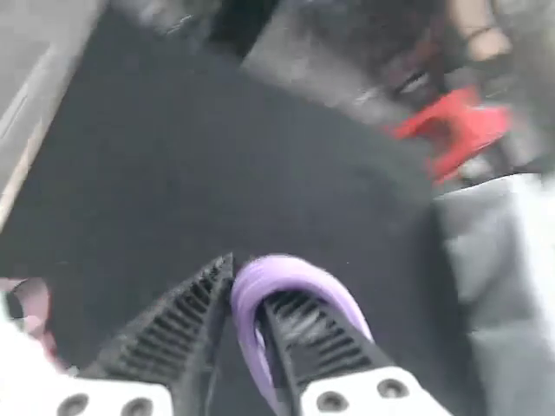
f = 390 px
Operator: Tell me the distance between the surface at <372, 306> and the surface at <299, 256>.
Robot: About 116 millimetres
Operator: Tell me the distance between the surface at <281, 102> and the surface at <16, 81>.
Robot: About 349 millimetres
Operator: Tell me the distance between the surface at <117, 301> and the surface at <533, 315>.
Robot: About 481 millimetres
